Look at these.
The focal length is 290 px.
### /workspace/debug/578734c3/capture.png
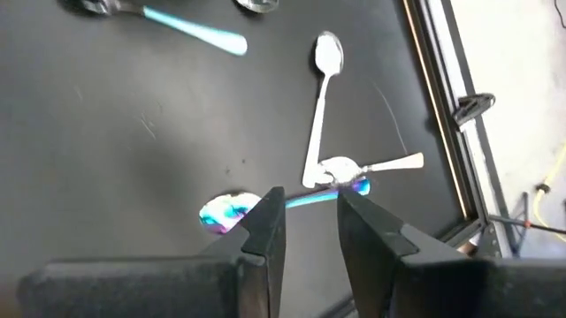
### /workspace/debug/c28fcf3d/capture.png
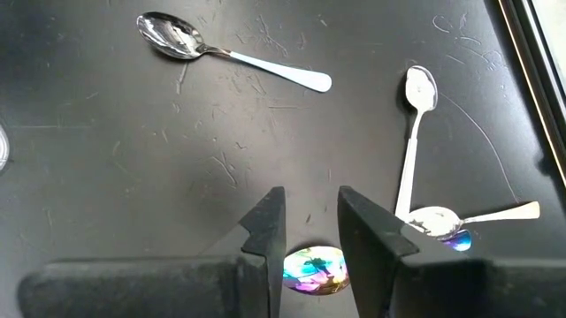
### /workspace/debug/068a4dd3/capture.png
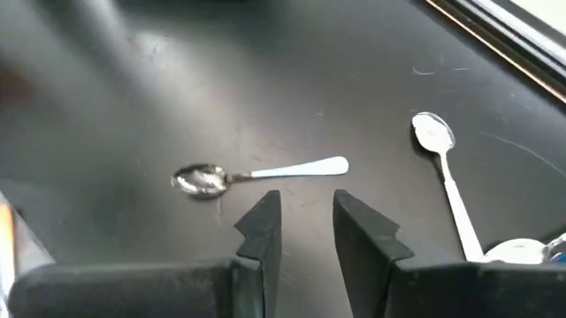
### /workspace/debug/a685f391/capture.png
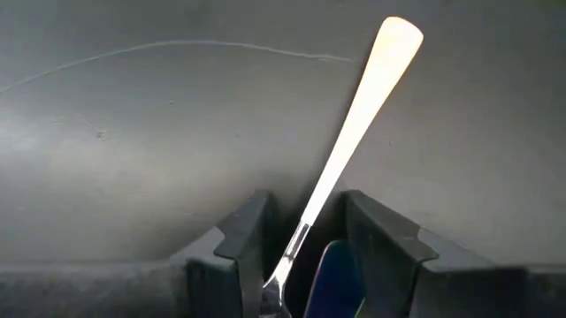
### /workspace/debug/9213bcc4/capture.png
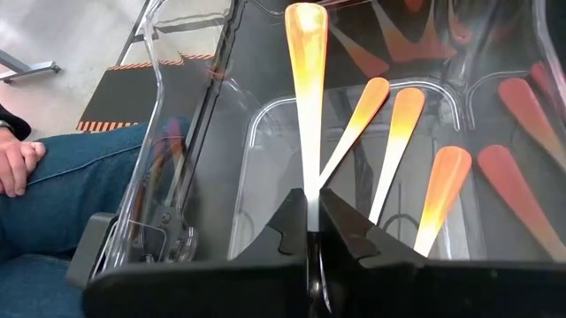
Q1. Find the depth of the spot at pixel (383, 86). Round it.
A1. Approximately 21 centimeters.

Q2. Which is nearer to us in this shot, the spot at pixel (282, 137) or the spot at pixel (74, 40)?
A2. It's the spot at pixel (282, 137).

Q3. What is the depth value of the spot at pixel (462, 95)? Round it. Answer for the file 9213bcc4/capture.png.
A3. I'd estimate 19 centimeters.

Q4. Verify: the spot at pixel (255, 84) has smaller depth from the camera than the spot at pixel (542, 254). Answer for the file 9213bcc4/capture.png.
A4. No.

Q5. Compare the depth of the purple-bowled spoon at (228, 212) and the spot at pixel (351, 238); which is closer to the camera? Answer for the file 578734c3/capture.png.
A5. It looks like the spot at pixel (351, 238) is nearer.

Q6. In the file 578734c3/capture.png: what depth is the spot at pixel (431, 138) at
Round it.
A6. About 40 centimeters.

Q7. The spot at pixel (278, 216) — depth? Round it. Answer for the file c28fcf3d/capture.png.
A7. Somewhere near 8 centimeters.

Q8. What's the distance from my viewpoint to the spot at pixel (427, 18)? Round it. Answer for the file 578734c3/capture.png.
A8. I'd say 37 centimeters.

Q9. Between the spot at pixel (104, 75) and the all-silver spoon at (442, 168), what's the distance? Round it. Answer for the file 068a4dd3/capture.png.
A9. approx 39 centimeters

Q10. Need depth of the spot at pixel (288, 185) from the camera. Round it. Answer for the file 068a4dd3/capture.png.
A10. The depth is 29 centimeters.

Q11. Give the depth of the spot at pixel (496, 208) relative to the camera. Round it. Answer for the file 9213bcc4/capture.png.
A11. 15 centimeters or so.

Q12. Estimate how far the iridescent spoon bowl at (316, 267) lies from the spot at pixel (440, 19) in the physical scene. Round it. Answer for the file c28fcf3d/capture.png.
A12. It's about 29 centimeters.

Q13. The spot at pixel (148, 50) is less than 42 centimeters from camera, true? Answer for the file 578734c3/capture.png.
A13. Yes.

